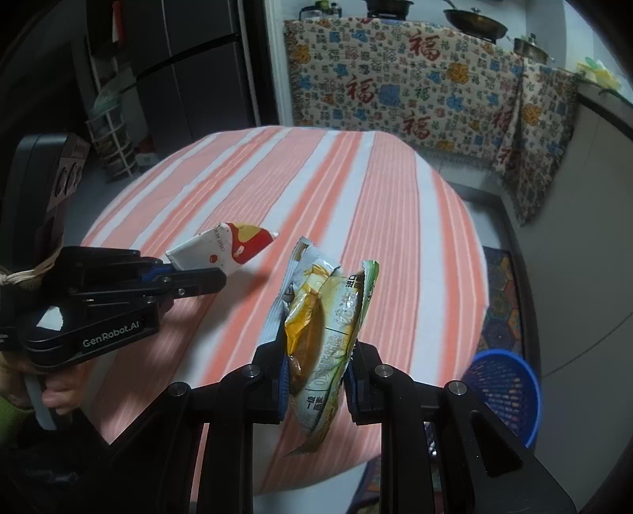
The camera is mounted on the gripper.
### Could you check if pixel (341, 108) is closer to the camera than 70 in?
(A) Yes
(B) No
A

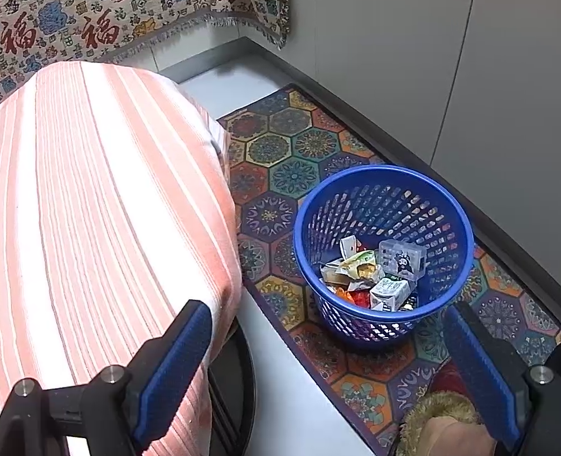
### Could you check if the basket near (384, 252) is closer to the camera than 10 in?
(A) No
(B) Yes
A

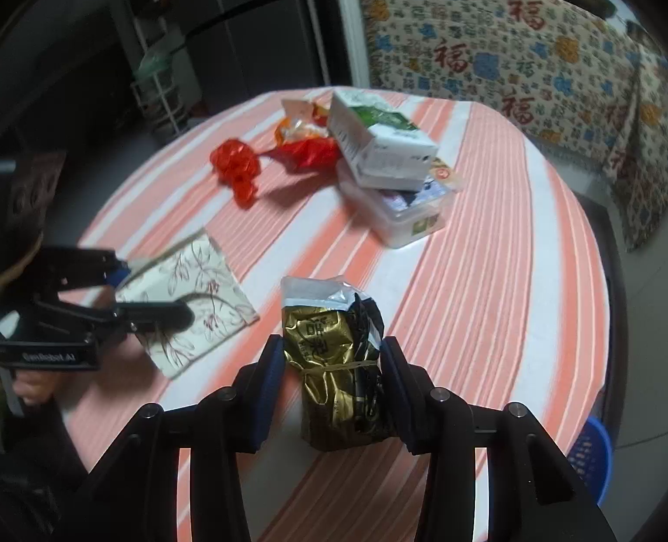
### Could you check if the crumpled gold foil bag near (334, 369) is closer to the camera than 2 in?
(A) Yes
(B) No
B

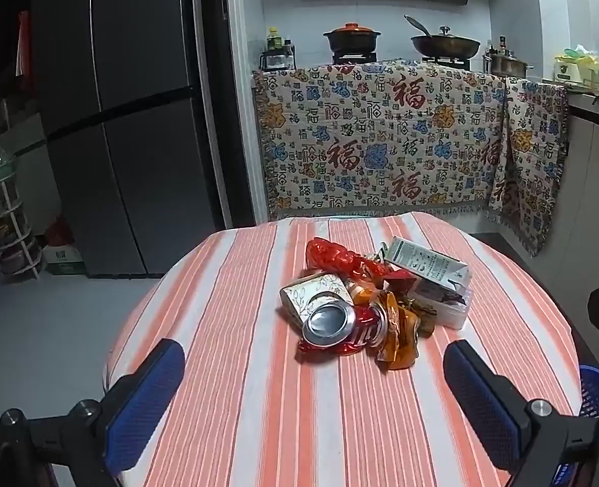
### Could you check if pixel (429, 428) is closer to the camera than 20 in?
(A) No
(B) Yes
B

